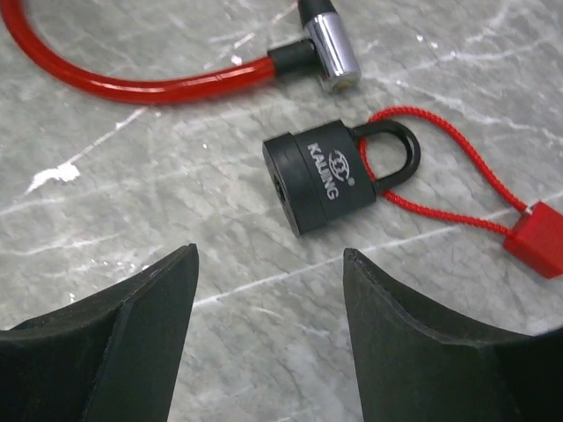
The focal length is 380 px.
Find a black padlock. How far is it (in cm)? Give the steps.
Position in the image: (325, 186)
Opposite edges: (329, 123), (363, 207)
Size in pixels = √((363 - 329)² + (207 - 123)²) = 91 px
True size ≈ 5.1 cm
Depth = focal length × true size / size in pixels = 380 × 5.1 / 91 = 21.3 cm
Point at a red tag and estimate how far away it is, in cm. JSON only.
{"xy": [545, 242], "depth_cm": 20.9}
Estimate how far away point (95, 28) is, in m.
0.248
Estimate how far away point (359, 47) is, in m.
0.250
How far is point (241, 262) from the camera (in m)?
0.225
